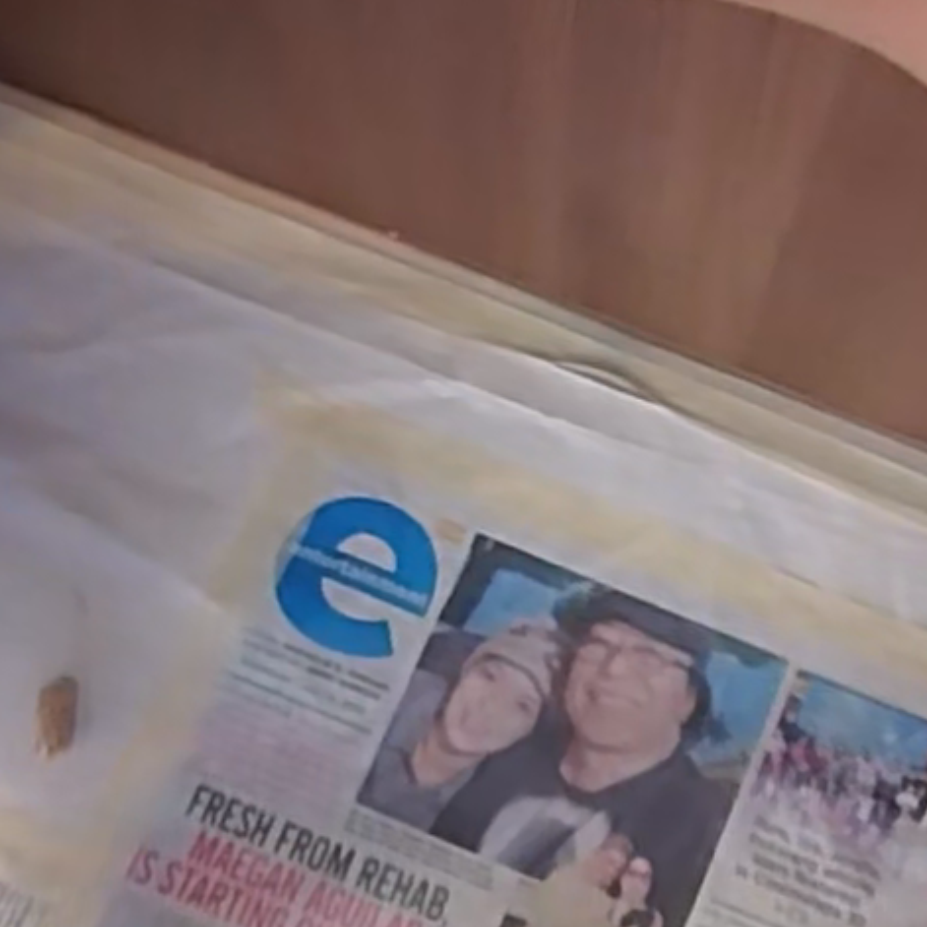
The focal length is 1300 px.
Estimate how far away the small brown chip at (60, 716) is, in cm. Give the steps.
Endpoints: (60, 675), (54, 757)
Physical size ≈ 3.4 cm
Size in the image = √((60 - 54)² + (757 - 675)²) = 82 px
Distance = focal length × physical size / size in the image = 1300 × 3.4 / 82 = 53.9 cm
